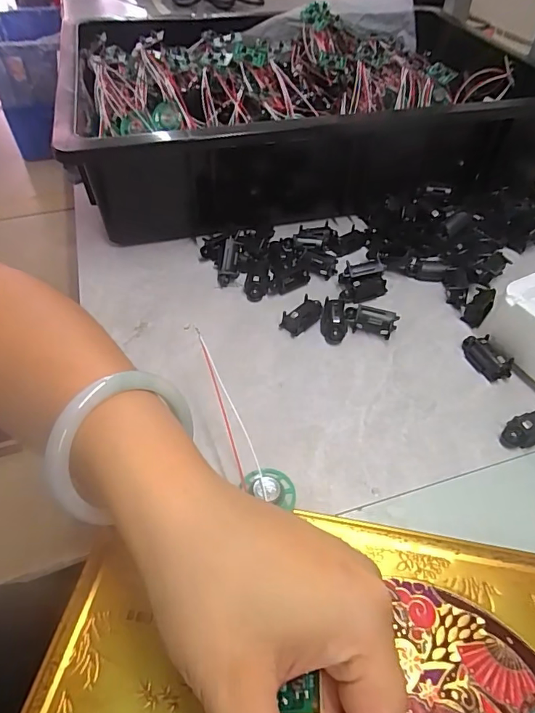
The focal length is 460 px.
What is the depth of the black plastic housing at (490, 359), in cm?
30.4
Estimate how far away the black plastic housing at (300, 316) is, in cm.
32.6
